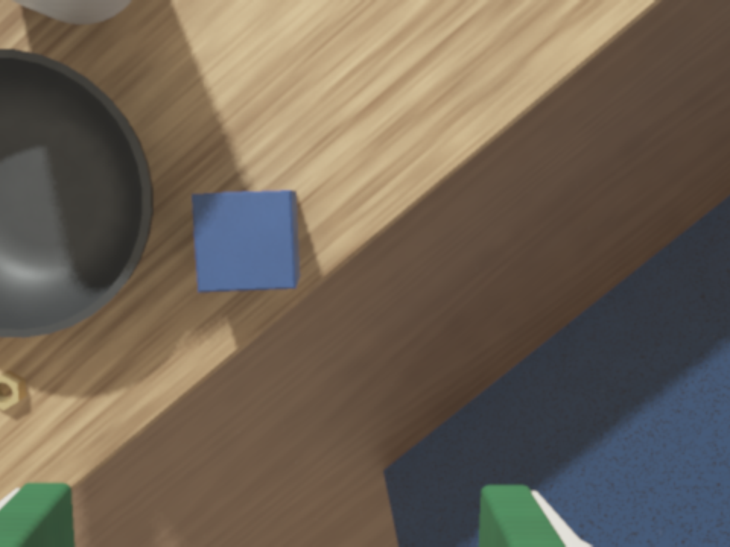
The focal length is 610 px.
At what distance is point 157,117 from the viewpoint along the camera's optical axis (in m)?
0.236

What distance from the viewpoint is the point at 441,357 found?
0.939 meters

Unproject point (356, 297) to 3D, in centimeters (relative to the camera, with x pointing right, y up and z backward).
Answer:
(-1.4, -3.6, -91.9)

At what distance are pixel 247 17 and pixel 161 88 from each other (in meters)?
0.043

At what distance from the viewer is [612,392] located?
2.349 feet

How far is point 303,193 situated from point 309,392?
2.379 ft

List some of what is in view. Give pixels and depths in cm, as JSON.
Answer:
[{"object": "bowl", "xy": [8, 193], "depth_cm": 23.2}, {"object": "cube", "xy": [247, 240], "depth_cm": 21.0}]

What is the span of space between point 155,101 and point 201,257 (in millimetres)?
72

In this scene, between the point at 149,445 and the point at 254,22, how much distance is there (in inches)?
32.92

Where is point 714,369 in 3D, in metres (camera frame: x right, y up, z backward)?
(0.347, -0.097, -0.631)

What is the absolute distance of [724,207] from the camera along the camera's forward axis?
913 mm

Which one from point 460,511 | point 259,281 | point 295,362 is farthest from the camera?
point 295,362

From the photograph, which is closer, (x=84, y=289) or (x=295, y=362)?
(x=84, y=289)

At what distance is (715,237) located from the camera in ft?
2.809

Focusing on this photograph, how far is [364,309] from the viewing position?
92.2 centimetres

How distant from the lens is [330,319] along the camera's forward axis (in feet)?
3.023

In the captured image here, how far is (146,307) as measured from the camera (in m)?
0.245
